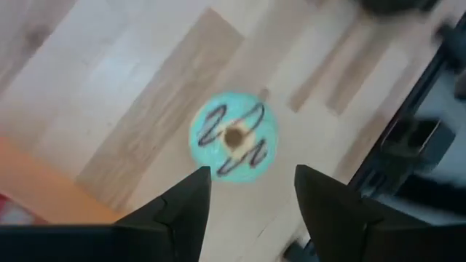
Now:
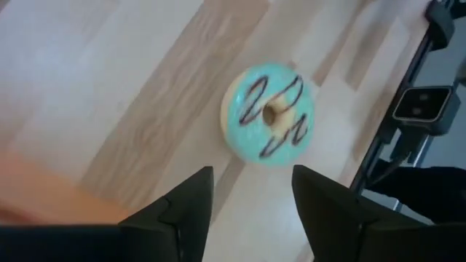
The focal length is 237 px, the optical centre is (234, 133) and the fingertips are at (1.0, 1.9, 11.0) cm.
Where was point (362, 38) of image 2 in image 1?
[350, 64]
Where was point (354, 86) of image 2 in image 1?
[337, 111]
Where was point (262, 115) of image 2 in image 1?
[223, 137]
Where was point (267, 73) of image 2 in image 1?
[226, 102]
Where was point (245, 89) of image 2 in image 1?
[206, 115]
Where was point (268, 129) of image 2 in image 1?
[227, 150]
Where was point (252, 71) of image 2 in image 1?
[215, 99]
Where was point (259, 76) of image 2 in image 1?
[218, 104]
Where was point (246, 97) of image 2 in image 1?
[205, 122]
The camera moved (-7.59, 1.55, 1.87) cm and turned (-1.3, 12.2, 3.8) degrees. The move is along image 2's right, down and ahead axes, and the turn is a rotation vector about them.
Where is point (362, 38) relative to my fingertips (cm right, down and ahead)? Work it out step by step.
Same point in image 1: (350, 64)
Lens distortion: small
Corrected for the turn = (350, 64) rotated by (1.3, -12.2, -3.8) degrees = (289, 58)
Shift in x = 289 - 362 = -73 px
Pixels from centre = 289 - 234 = 55 px
Depth = (focal length * move right - pixels from centre * move ahead) / shift = (237 * (-7.59) - 55 * 1.87) / (-73) = (-1798.83 - 102.85) / (-73) = -1901.68 / (-73) = 26.1 cm
Right of the camera: about 14.4 cm
Down from the camera: about -10.5 cm
From the fingertips = (right, down, depth) - fingertips = (14.4, -10.5, 26.1) - (1.0, 1.9, 11.0) = (13.4, -12.4, 15.1) cm
Between the fingers? no
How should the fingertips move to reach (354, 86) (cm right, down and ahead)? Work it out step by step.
Same point in image 1: (337, 111)
Lens distortion: small
Corrected for the turn = (337, 111) rotated by (1.3, -12.2, -3.8) degrees = (280, 102)
Shift in x = 280 - 354 = -74 px
Pixels from centre = 280 - 234 = 46 px
Depth = (focal length * move right - pixels from centre * move ahead) / shift = (237 * (-7.59) - 46 * 1.87) / (-74) = (-1798.83 - 86.02) / (-74) = -1884.85 / (-74) = 25.5 cm
Right of the camera = (x - centre x) * depth / focal length = (354 - 234) * 25.5 / 237 = 12.9 cm
Down from the camera = (y - centre y) * depth / focal length = (86 - 133) * 25.5 / 237 = -5.1 cm
From the fingertips = (right, down, depth) - fingertips = (12.9, -5.1, 25.5) - (1.0, 1.9, 11.0) = (11.9, -7.0, 14.5) cm
Between the fingers? no
